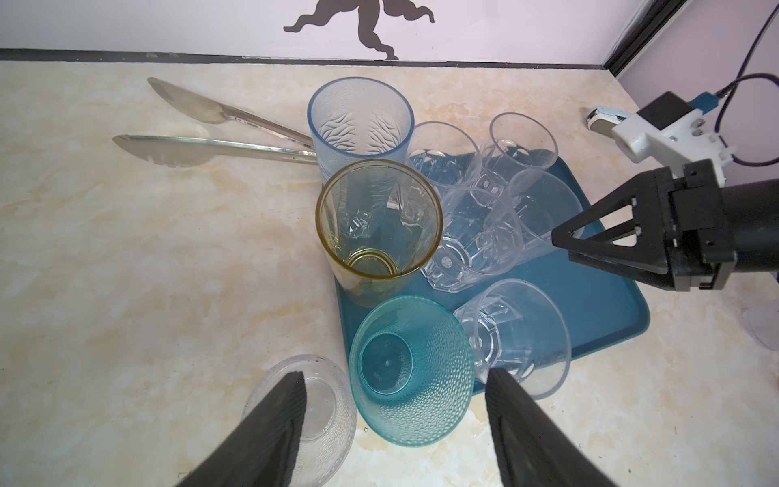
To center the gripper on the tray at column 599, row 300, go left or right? right
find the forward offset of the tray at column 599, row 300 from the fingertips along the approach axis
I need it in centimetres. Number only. 21.3
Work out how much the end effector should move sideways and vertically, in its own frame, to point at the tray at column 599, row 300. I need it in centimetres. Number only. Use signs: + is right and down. [26.5, 14.1]
